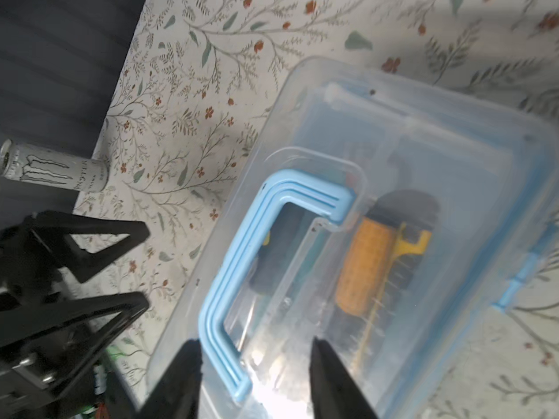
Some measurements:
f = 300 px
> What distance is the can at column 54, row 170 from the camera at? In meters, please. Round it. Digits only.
0.44
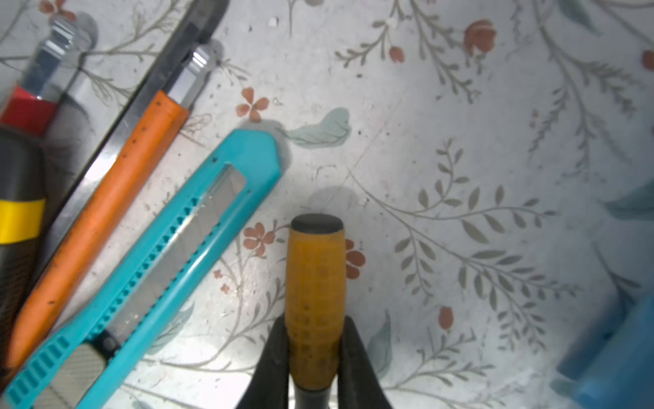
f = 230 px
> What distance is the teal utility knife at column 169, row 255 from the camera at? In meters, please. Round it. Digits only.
0.09
